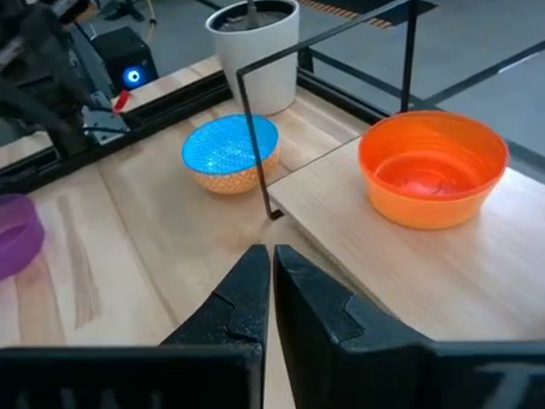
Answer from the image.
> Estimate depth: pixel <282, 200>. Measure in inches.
About 15.9 in.
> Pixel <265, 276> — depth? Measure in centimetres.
About 8.5 cm.
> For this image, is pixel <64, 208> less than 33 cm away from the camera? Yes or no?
No.
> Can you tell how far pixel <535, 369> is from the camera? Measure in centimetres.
About 3.8 cm.
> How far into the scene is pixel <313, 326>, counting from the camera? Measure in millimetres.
About 72 mm.
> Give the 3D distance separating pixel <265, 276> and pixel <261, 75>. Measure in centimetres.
About 50.7 cm.
